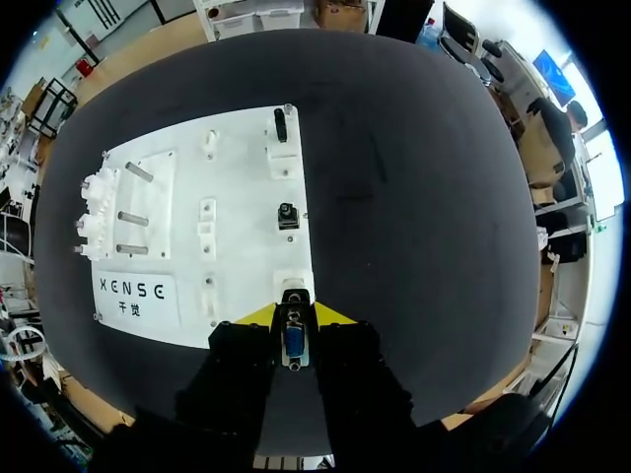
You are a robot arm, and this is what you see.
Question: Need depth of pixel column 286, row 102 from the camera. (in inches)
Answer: Depth: 8.4 in.

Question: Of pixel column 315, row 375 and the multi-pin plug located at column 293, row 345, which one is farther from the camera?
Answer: pixel column 315, row 375

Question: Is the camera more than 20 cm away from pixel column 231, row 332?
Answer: no

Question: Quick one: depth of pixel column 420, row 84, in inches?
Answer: Close to 9.1 in.

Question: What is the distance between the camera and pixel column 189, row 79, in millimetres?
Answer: About 219 mm from the camera.

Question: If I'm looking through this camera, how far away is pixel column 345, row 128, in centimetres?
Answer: I'd say 21.1 cm.

